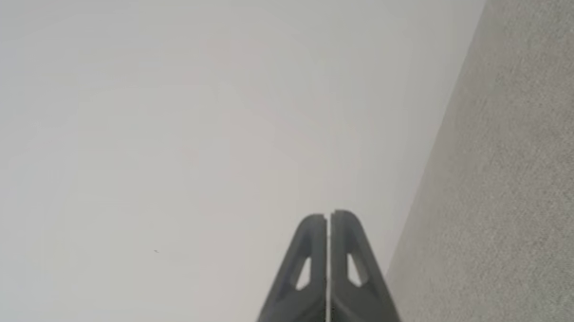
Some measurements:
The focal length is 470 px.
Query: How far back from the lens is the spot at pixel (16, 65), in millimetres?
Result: 557 millimetres
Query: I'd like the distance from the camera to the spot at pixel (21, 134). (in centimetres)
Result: 59.9 centimetres
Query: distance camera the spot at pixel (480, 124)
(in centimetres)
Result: 32.7 centimetres
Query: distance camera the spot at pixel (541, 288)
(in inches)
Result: 8.9 inches
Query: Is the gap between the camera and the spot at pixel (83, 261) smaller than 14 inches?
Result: no
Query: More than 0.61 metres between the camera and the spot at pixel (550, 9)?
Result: no
